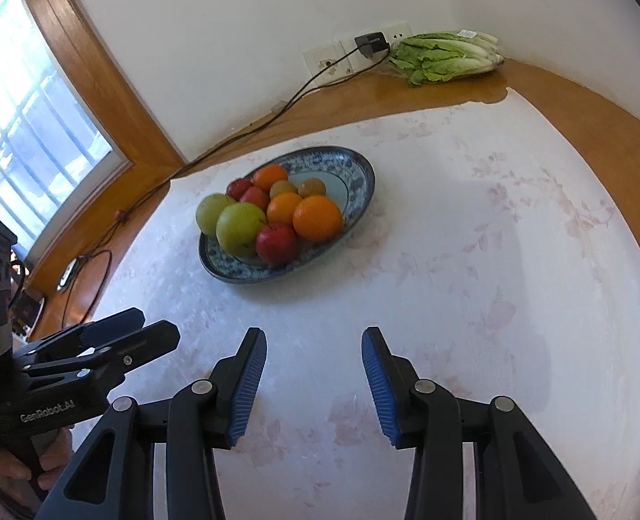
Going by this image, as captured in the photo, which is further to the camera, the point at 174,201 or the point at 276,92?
the point at 276,92

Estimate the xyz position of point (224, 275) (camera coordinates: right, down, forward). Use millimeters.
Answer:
(-77, 12, 213)

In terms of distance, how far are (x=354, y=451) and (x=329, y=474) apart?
19mm

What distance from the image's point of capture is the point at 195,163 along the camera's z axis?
1.641ft

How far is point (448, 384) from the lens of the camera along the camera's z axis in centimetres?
12.1

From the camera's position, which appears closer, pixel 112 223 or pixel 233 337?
pixel 233 337

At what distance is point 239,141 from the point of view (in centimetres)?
48.2

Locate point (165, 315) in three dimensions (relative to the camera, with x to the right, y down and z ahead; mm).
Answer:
(-151, 53, 237)

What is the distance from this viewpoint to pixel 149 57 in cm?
35.5

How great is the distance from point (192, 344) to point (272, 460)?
118mm

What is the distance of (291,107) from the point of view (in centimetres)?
50.2

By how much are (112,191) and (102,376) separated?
0.593m

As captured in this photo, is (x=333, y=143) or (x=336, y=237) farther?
(x=333, y=143)

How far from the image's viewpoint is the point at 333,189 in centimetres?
24.9

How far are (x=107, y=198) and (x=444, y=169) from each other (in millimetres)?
669

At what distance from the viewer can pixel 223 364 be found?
0.293 ft

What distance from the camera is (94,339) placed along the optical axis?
0.498 ft

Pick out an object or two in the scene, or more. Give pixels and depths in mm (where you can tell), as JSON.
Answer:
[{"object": "blue patterned oval plate", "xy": [354, 170], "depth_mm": 245}, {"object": "window", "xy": [23, 119]}, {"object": "bagged leafy cabbage", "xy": [444, 56], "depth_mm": 334}]
